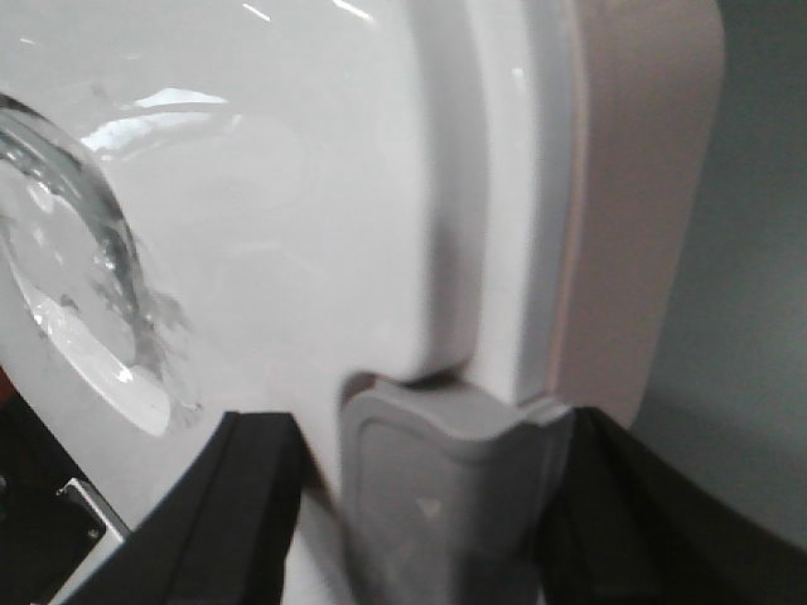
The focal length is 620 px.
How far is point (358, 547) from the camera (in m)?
0.110
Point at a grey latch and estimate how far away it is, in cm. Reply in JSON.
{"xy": [452, 472], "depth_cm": 8.3}
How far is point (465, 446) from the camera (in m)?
0.080
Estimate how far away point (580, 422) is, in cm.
9.6
